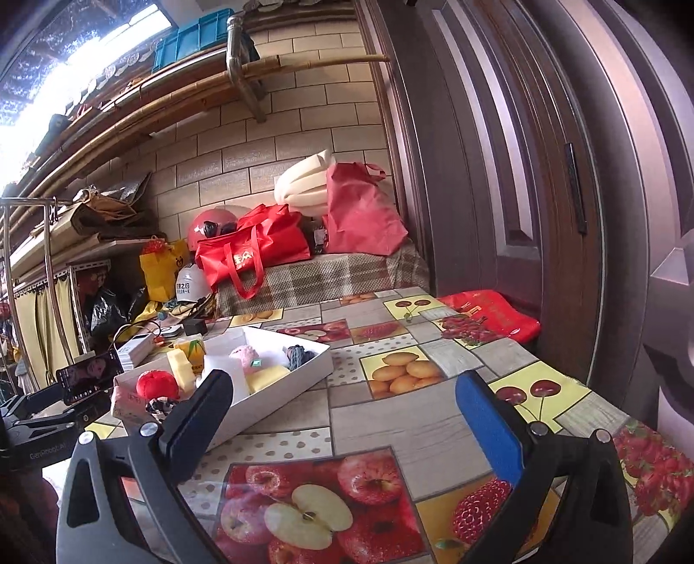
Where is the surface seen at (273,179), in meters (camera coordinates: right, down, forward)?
(-0.324, -0.530, 1.133)

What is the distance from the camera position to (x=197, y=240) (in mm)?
942

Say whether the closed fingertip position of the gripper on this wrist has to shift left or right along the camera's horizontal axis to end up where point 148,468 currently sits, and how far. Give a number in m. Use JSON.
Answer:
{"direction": "left", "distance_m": 0.052}

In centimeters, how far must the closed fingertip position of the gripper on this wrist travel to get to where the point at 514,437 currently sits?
8.6

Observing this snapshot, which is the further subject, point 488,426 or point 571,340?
point 571,340

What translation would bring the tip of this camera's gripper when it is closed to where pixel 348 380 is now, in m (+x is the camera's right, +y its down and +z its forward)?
(0.006, 0.085, 0.234)

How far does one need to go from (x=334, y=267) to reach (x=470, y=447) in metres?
0.727

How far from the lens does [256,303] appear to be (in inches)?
35.11

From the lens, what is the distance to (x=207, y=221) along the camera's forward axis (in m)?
0.937

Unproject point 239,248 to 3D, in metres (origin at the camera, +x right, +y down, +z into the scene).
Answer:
(-0.356, -0.156, 0.857)

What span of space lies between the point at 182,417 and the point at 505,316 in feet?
2.552

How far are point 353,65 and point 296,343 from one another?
1418 mm

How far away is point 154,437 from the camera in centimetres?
5.8

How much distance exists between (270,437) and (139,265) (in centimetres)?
130.4

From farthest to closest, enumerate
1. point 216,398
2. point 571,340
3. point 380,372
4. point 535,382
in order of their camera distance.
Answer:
point 571,340, point 380,372, point 535,382, point 216,398

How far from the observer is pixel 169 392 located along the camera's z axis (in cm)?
30.1

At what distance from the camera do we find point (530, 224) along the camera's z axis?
555 mm

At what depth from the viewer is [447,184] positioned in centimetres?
80.8

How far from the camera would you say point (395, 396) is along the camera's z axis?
0.307 metres

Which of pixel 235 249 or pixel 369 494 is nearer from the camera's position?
pixel 369 494

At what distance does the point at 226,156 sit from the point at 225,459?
129.4 cm

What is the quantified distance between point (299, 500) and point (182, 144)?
1530 millimetres

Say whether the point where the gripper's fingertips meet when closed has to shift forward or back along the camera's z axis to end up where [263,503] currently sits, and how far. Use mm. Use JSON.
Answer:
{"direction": "forward", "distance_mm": 35}

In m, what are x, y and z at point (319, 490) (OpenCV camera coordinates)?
(-0.020, 0.164, 0.179)

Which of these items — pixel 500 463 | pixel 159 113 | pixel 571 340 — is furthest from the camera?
pixel 159 113

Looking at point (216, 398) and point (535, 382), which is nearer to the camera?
point (216, 398)

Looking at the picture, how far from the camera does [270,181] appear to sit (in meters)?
1.134
